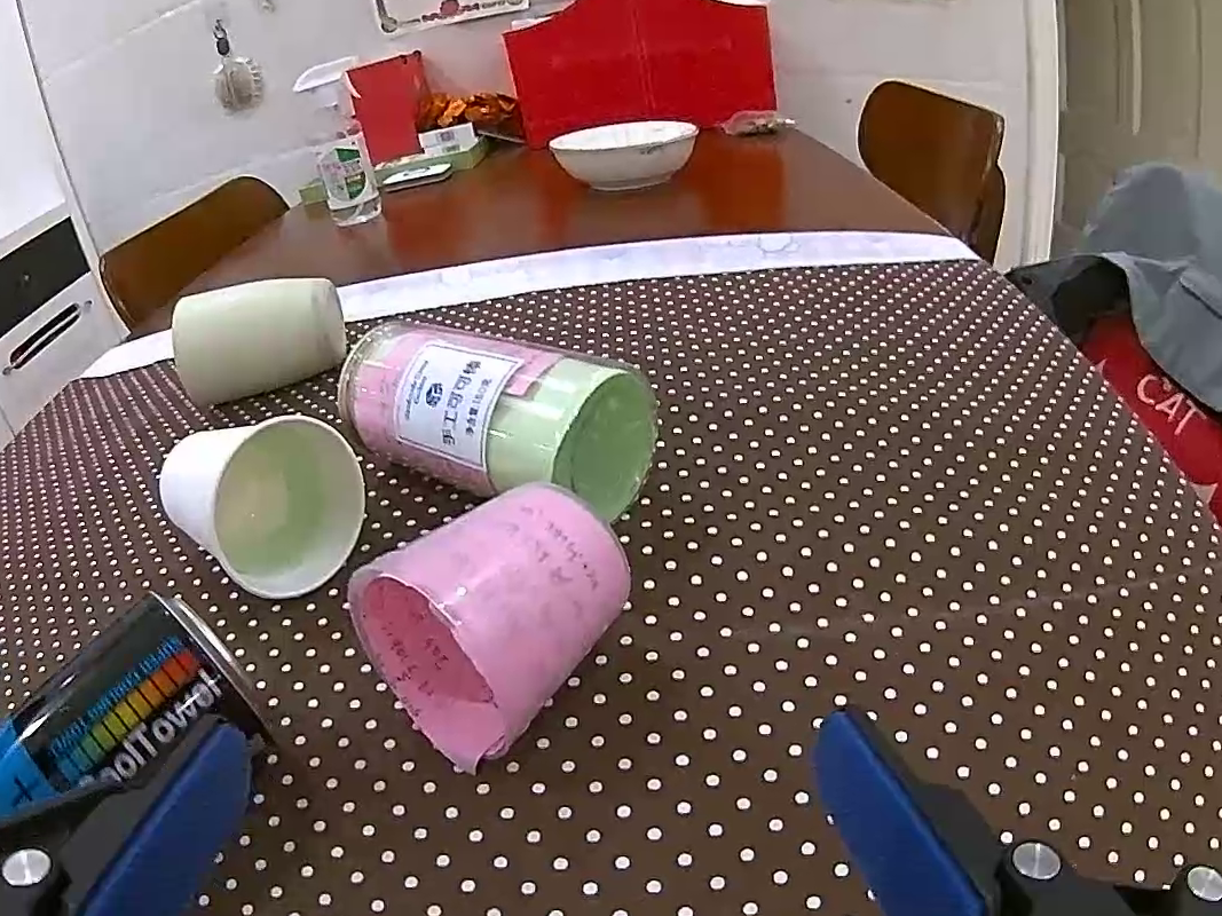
A sideways reach starts at the pink-green labelled canister and ends at the white cup at (262, 504). Which image direction is that, left or right?
1) left
2) right
1

Does a tool sliding straight from the pale green cup at (257, 339) to the pink-green labelled canister move toward the image's left edge?
1) yes
2) no
2

A curtain is raised over the photo from its bottom edge. Which of the spray bottle at (344, 154) or the pink-green labelled canister gets covered first?
1) the spray bottle
2) the pink-green labelled canister
2

